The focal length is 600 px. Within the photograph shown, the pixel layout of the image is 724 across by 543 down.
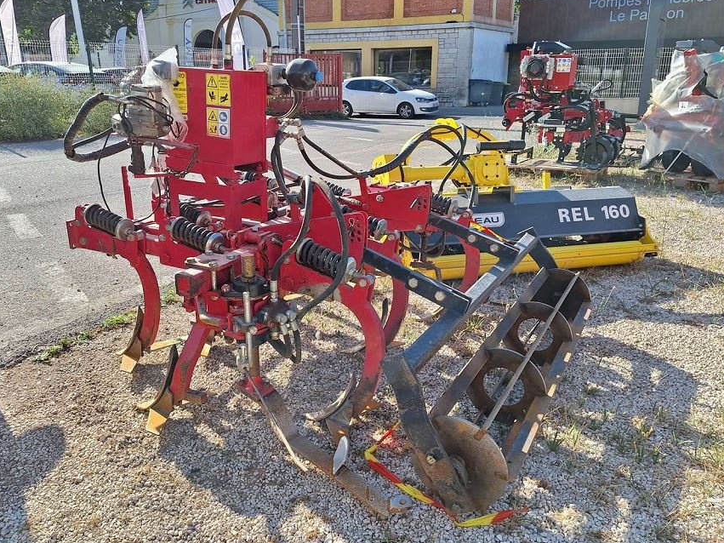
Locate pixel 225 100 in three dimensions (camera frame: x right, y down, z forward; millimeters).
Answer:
(-643, -809, 2803)

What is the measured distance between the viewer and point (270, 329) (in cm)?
259

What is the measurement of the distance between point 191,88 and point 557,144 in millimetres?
7534

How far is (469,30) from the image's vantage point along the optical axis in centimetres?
2330

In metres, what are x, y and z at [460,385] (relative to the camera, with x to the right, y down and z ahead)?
(0.42, 0.49, 2.58)

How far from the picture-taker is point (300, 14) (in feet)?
45.8

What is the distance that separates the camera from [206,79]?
283cm

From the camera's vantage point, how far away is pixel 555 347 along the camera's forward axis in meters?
3.22

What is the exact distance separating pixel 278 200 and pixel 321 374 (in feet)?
3.37

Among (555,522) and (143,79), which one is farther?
(143,79)

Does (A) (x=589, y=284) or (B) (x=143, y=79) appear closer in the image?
(B) (x=143, y=79)

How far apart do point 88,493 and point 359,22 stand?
25553 mm

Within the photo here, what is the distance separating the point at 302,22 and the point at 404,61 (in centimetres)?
1197

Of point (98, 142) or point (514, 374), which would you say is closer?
point (514, 374)

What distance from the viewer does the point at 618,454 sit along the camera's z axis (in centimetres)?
277

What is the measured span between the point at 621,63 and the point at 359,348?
1975cm

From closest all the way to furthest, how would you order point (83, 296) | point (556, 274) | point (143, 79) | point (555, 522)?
point (555, 522)
point (143, 79)
point (556, 274)
point (83, 296)

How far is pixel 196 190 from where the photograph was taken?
3041 millimetres

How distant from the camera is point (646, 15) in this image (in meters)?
24.6

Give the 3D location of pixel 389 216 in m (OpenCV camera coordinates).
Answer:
(0.15, -0.31, 3.44)

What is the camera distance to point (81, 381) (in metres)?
3.24

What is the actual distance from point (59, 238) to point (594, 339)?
4.75 m

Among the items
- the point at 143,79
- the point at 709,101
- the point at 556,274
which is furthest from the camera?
the point at 709,101
